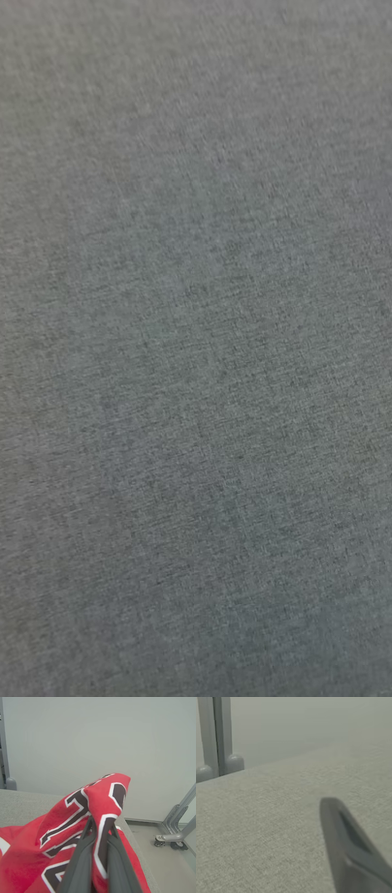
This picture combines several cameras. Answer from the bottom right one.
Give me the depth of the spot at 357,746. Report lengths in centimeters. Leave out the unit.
41.6
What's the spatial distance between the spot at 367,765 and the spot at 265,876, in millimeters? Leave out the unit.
197
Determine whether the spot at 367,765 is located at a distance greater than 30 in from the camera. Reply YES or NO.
NO
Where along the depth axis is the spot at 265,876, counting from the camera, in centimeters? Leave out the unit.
21.3
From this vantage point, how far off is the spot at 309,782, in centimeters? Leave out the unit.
32.8
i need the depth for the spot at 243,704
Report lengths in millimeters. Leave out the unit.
642
